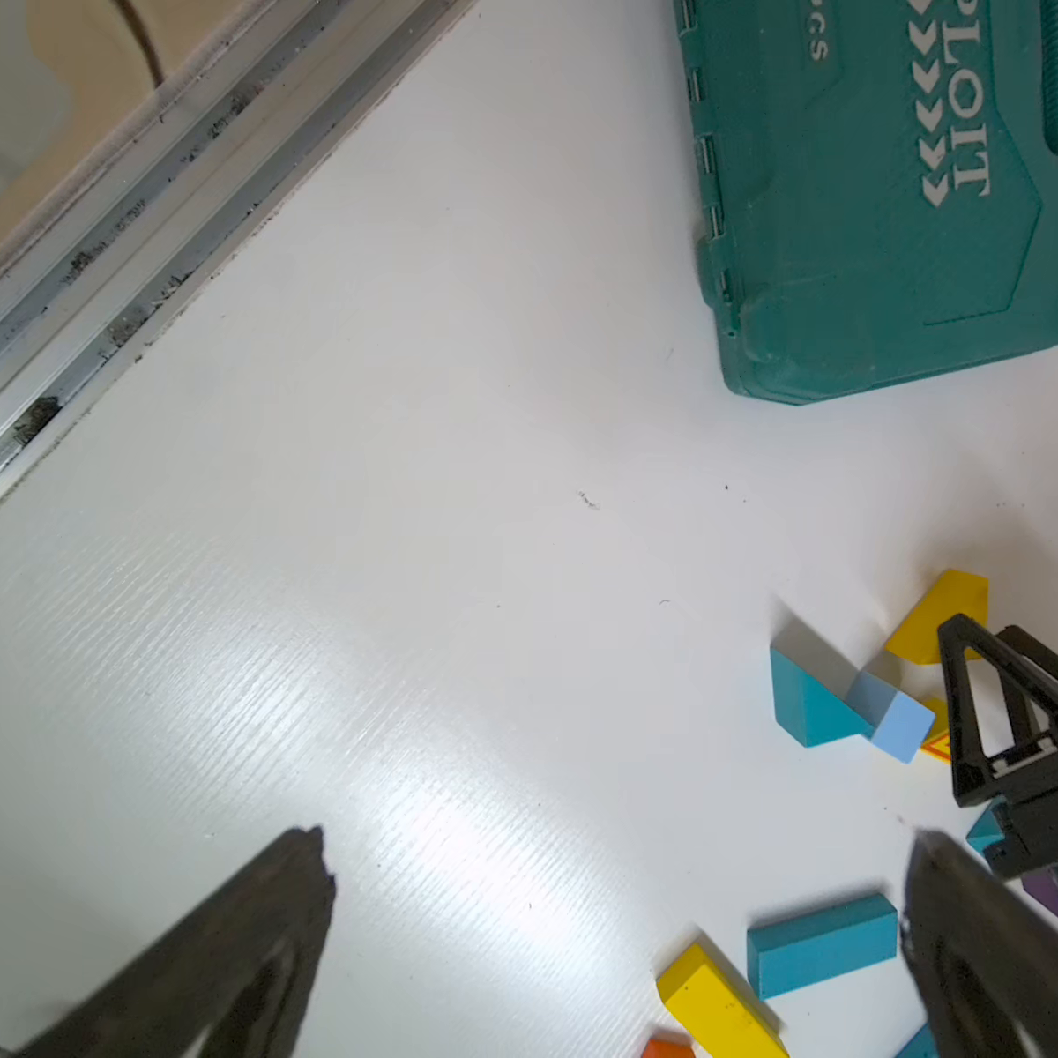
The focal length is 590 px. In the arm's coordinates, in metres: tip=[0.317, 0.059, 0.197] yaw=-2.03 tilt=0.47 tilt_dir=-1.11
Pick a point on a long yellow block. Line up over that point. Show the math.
Long yellow block: pixel (685, 986)
Where the gripper would land: (497, 606)
Gap right in the image ≈ 0.090 m
Gap up in the image ≈ -0.193 m
Image right, in the arm's axes = (cos(yaw), sin(yaw)) = (cos(-2.03), sin(-2.03)) = (-0.443, -0.896)
Image up, in the arm's axes = (-sin(yaw), cos(yaw)) = (0.896, -0.443)
Move = gap right × image right + gap up × image up = 0.090 × (-0.443, -0.896) + (-0.193) × (0.896, -0.443) = (-0.213, 0.005) m
Target = tip + move = (0.317, 0.059) + (-0.213, 0.005) = (0.104, 0.064) m
Length of the move = √((-0.213)² + 0.005²) = 0.213 m
Lined up to begin with (within 0.02 m)? 0.213 ≥ 0.02, so no
